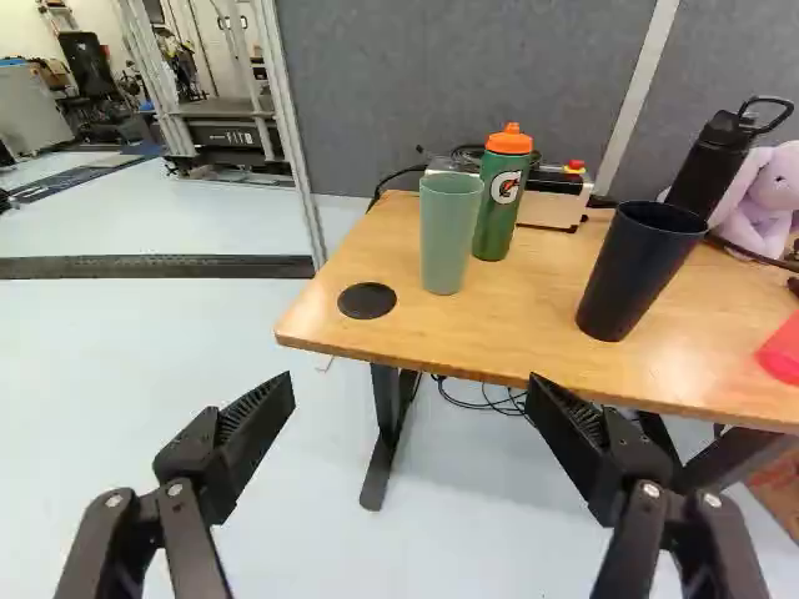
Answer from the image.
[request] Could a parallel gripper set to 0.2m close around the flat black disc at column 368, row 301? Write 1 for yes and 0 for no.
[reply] 1
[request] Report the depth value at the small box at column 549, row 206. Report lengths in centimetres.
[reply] 63.1cm
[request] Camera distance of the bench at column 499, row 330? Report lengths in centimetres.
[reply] 42.2cm
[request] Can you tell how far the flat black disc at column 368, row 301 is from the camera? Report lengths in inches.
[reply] 18.5in
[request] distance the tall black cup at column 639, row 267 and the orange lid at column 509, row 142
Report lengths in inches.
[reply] 10.0in
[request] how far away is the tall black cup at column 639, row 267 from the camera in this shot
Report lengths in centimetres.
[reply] 32.5cm
